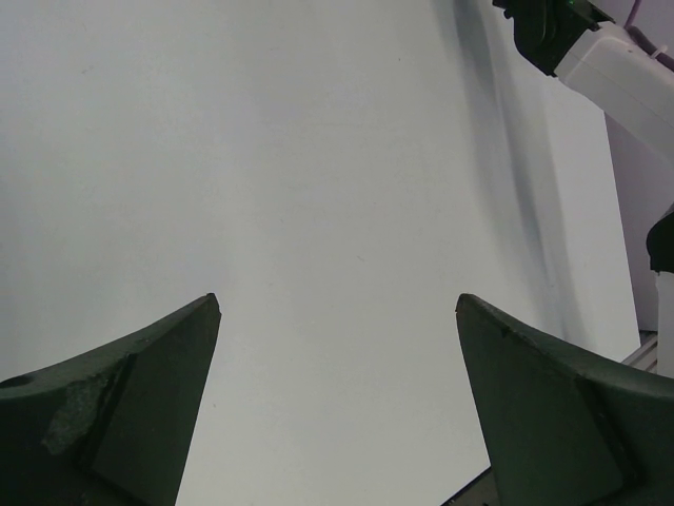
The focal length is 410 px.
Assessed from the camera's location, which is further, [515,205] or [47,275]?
[515,205]

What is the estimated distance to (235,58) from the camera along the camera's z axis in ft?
1.022

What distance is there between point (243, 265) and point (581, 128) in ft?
2.008

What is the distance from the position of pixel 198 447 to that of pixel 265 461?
53 mm

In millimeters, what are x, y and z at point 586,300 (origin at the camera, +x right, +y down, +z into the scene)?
(369, 67, 613)

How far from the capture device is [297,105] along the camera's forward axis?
341mm

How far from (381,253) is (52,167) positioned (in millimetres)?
257

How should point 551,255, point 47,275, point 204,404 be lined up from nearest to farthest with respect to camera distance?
1. point 47,275
2. point 204,404
3. point 551,255

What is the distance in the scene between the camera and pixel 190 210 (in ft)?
0.929

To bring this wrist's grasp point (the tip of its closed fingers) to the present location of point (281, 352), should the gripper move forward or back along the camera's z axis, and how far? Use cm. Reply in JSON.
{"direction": "forward", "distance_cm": 16.6}

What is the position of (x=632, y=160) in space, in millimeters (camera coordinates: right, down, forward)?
(531, -174, 742)

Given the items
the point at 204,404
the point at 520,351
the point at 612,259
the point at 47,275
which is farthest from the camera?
the point at 612,259

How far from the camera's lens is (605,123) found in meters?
0.706

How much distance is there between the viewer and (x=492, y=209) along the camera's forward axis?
49.0cm

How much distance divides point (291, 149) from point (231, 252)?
0.327ft

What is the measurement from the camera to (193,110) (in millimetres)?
290

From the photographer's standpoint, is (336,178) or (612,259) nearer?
(336,178)

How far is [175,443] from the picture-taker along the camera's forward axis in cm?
11.3

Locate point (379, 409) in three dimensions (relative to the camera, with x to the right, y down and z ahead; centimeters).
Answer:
(3.5, 13.7, 36.7)

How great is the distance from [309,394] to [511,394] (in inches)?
9.70

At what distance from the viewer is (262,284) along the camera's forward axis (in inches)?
12.24

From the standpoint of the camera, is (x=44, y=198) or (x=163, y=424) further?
(x=44, y=198)

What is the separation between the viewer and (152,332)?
0.354 ft

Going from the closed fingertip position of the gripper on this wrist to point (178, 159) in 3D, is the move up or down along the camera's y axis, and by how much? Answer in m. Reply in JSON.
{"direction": "up", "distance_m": 0.084}

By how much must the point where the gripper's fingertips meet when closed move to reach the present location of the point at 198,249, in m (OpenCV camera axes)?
(-0.097, -0.023, 0.135)

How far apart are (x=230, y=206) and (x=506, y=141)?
0.380 m

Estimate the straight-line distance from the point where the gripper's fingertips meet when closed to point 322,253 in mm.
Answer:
197
